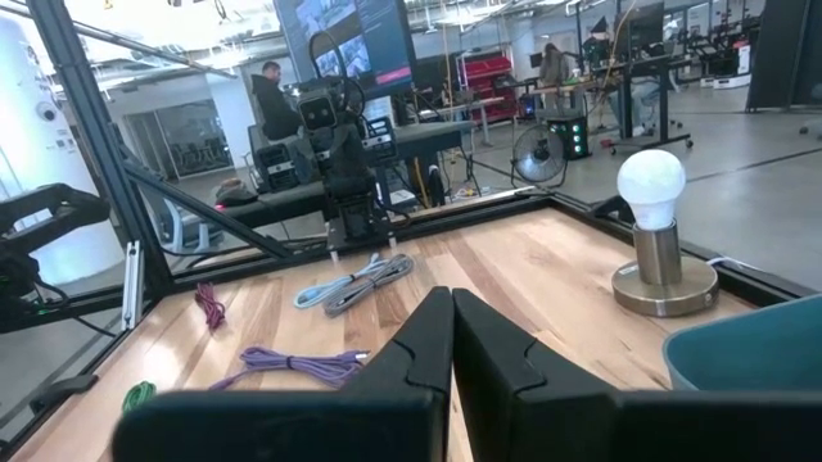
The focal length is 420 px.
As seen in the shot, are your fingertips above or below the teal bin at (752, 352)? Above.
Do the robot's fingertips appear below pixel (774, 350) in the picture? No.
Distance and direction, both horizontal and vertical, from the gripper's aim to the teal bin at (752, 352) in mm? Right: 211 mm, down: 111 mm.
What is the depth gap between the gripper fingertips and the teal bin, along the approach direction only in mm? 128 mm.
